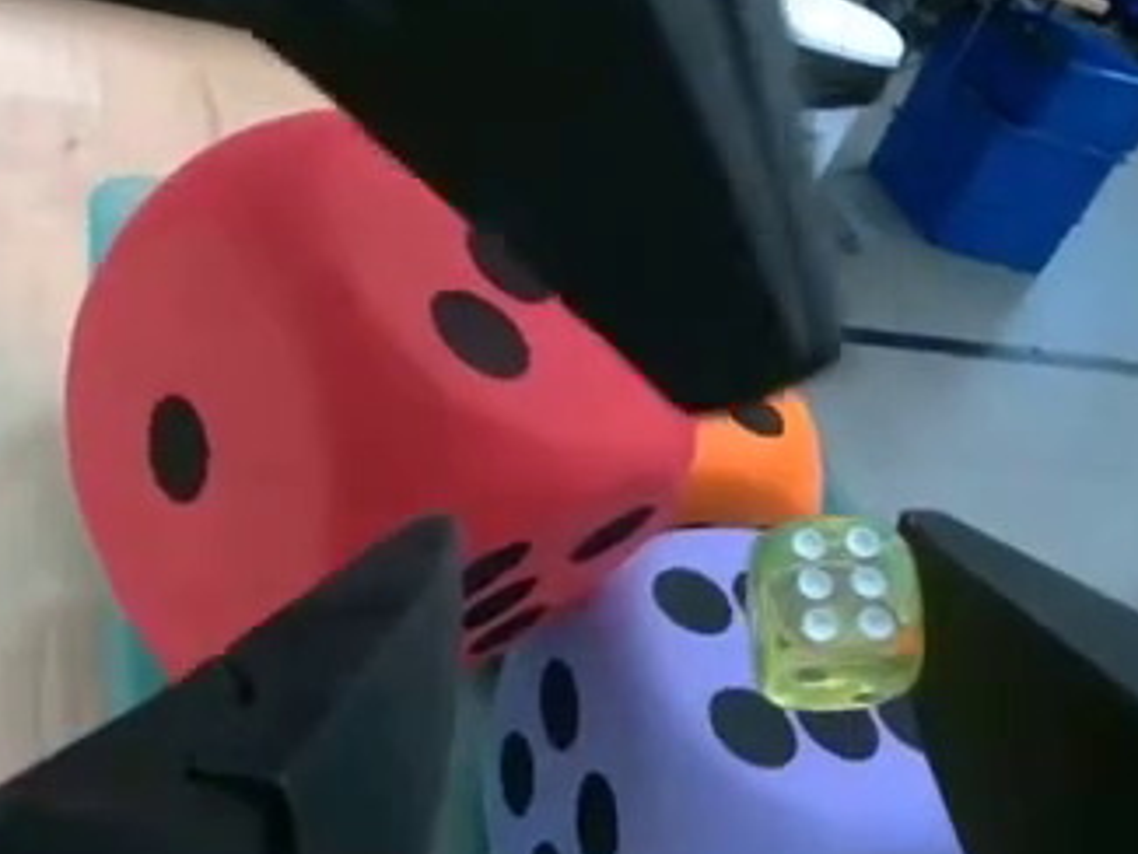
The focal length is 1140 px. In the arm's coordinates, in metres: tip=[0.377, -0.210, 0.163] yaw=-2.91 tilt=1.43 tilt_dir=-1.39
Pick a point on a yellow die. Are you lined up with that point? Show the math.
Yellow die: at (838, 610)
Where the gripper would land if lowered straight down: (678, 566)
Gap right in the picture ≈ 0.014 m
Gap up in the picture ≈ -0.004 m
Picture right, in the arm's axes = (cos(yaw), sin(yaw)) = (cos(-2.91), sin(-2.91)) = (-0.973, -0.230)
Picture up, in the arm's axes = (-sin(yaw), cos(yaw)) = (0.230, -0.973)
Move = gap right × picture right + gap up × picture up = 0.014 × (-0.973, -0.230) + (-0.004) × (0.230, -0.973) = (-0.015, 0.001) m
New position = tip + move = (0.377, -0.210) + (-0.015, 0.001) = (0.362, -0.209) m
Length of the move = √((-0.015)² + 0.001²) = 0.015 m
Lined up (within 0.02 m)? 0.015 < 0.02, so yes
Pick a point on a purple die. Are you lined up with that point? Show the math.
Purple die: at (649, 761)
Where the gripper would land if lowered straight down: (678, 566)
Gap right in the picture ≈ 0.034 m (measured in the arm's xy plane; from this camera angle, the point appears left of the landing spot)
Gap up in the picture ≈ 0.057 m (measured in the arm's xy plane; from this camera angle, the point appears below the landing spot)
Picture right, in the arm's axes = (cos(yaw), sin(yaw)) = (cos(-2.91), sin(-2.91)) = (-0.973, -0.230)
Picture up, in the arm's axes = (-sin(yaw), cos(yaw)) = (0.230, -0.973)
Move = gap right × picture right + gap up × picture up = 0.034 × (-0.973, -0.230) + 0.057 × (0.230, -0.973) = (-0.020, -0.063) m
New position = tip + move = (0.377, -0.210) + (-0.020, -0.063) = (0.357, -0.273) m
Length of the move = √((-0.020)² + (-0.063)²) = 0.066 m
Lined up (within 0.02 m)? 0.066 ≥ 0.02, so no
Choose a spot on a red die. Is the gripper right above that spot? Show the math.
Red die: at (334, 435)
Where the gripper would land if lowered straight down: (678, 566)
Gap right in the picture ≈ -0.035 m
Gap up in the picture ≈ 0.046 m
Picture right, in the arm's axes = (cos(yaw), sin(yaw)) = (cos(-2.91), sin(-2.91)) = (-0.973, -0.230)
Picture up, in the arm's axes = (-sin(yaw), cos(yaw)) = (0.230, -0.973)
Move = gap right × picture right + gap up × picture up = -0.035 × (-0.973, -0.230) + 0.046 × (0.230, -0.973) = (0.045, -0.037) m
New position = tip + move = (0.377, -0.210) + (0.045, -0.037) = (0.422, -0.247) m
Length of the move = √(0.045² + (-0.037)²) = 0.058 m
Lined up (within 0.02 m)? 0.058 ≥ 0.02, so no
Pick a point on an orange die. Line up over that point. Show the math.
Orange die: at (754, 463)
Where the gripper would land if lowered straight down: (678, 566)
Gap right in the picture ≈ 0.062 m
Gap up in the picture ≈ 0.145 m
Picture right, in the arm's axes = (cos(yaw), sin(yaw)) = (cos(-2.91), sin(-2.91)) = (-0.973, -0.230)
Picture up, in the arm's axes = (-sin(yaw), cos(yaw)) = (0.230, -0.973)
Move = gap right × picture right + gap up × picture up = 0.062 × (-0.973, -0.230) + 0.145 × (0.230, -0.973) = (-0.027, -0.155) m
New position = tip + move = (0.377, -0.210) + (-0.027, -0.155) = (0.350, -0.365) m
Length of the move = √((-0.027)² + (-0.155)²) = 0.157 m
Already lined up (within 0.02 m)? 0.157 ≥ 0.02, so no
